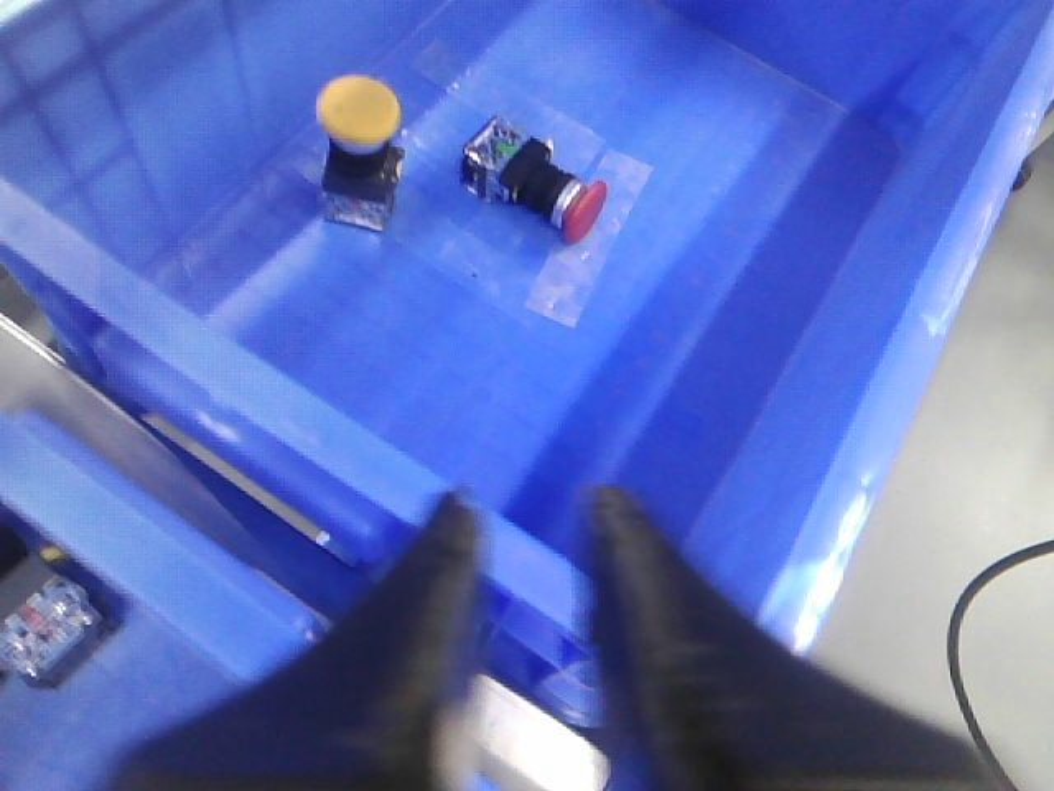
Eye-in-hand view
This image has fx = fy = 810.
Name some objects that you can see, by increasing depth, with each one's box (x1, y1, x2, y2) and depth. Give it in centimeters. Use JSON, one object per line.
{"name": "black switch component", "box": [0, 526, 105, 687], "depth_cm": 30.2}
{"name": "black switch component", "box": [316, 74, 405, 231], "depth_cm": 37.7}
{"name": "yellow push button switch", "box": [318, 76, 402, 153], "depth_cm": 37.7}
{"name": "black switch component", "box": [461, 117, 608, 244], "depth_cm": 44.4}
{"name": "blue plastic bin", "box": [0, 0, 1054, 722], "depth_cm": 49.9}

